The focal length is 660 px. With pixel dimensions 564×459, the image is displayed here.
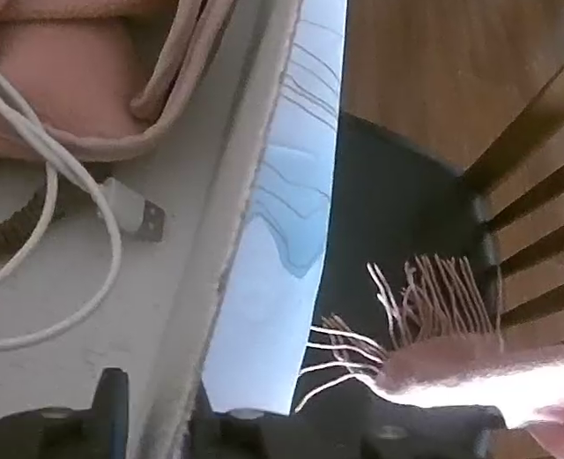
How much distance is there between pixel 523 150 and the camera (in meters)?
0.657

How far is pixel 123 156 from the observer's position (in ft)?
0.709

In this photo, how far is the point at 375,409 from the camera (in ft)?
1.934

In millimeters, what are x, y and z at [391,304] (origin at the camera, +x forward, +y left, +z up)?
(624, -107, -70)

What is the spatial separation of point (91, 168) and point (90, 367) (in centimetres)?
7.4

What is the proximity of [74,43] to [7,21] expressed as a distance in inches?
1.06

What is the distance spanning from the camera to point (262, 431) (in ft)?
0.307

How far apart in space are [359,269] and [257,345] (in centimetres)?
40.2

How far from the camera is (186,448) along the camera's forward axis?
0.100 meters

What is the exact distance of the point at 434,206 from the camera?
0.687 meters

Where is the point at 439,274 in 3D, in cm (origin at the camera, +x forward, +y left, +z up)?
(65.1, -16.0, -4.4)

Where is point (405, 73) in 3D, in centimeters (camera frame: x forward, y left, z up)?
(132.6, -26.5, 31.8)

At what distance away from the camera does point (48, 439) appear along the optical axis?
0.084 m

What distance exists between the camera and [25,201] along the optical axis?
22.8 cm

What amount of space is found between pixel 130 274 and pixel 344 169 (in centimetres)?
47.1

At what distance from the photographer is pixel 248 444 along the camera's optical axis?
0.096 metres
